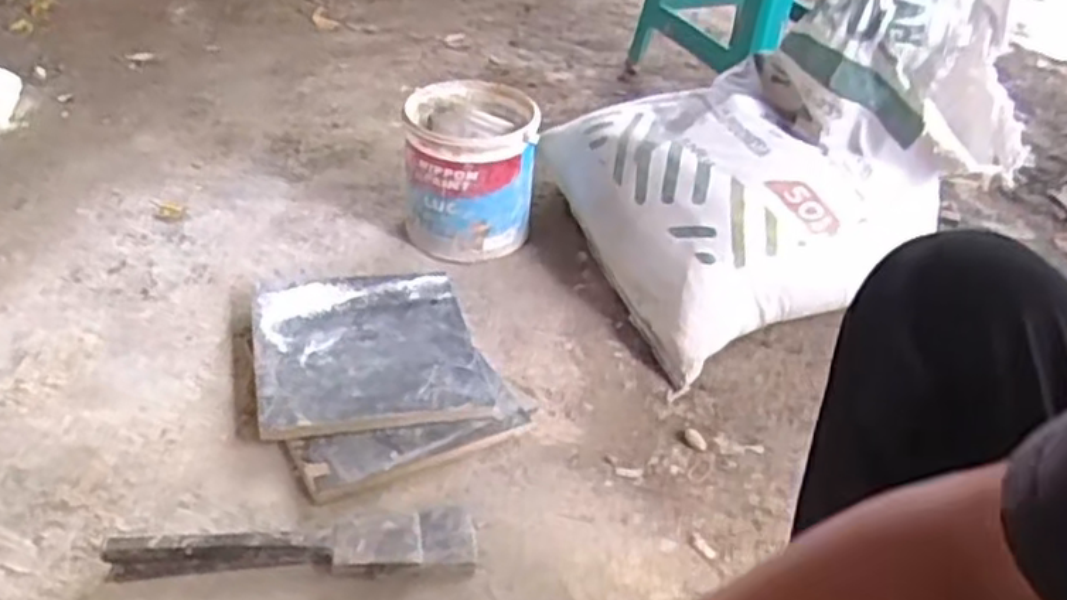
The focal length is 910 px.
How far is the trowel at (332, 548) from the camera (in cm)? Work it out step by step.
Endpoints: (105, 562), (477, 534)
Physical size ≈ 34.5 cm
Size in the image = √((477 - 105)² + (562 - 534)²) = 373 px
Distance from the camera = focal length × physical size / size in the image = 910 × 34.5 / 373 = 84.2 cm
